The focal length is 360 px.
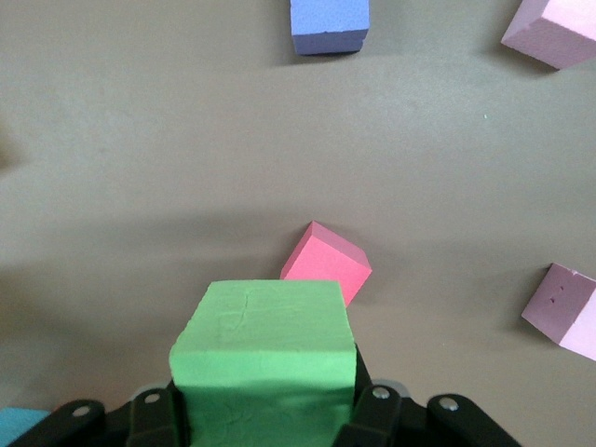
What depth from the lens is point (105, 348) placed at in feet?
1.29

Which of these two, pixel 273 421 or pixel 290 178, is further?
pixel 290 178

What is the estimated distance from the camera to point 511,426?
15.04 inches

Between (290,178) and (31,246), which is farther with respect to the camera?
(31,246)

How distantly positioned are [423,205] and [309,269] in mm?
130

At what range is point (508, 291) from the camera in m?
0.35

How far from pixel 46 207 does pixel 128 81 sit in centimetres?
15.6

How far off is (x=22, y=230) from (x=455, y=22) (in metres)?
0.47

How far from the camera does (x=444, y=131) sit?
1.081ft

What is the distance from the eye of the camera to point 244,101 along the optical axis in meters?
0.34

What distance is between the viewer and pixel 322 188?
0.35 m

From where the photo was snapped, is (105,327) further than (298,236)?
Yes

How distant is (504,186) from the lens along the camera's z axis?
335 millimetres

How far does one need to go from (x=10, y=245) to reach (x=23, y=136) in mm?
116

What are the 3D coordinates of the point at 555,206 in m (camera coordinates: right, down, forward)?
(0.241, -0.018, 0.336)

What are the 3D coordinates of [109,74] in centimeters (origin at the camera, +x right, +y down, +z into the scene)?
(-18.0, -14.2, 33.7)

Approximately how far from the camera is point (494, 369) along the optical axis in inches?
14.60

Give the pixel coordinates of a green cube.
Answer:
(265,358)
